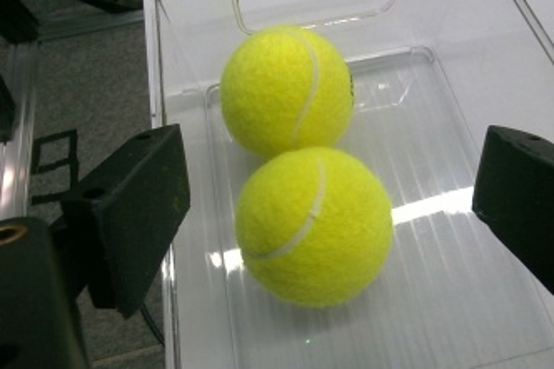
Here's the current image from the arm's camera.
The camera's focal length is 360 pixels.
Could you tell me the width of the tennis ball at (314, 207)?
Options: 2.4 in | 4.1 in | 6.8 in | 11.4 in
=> 2.4 in
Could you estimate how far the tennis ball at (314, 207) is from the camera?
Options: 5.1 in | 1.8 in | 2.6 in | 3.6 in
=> 5.1 in
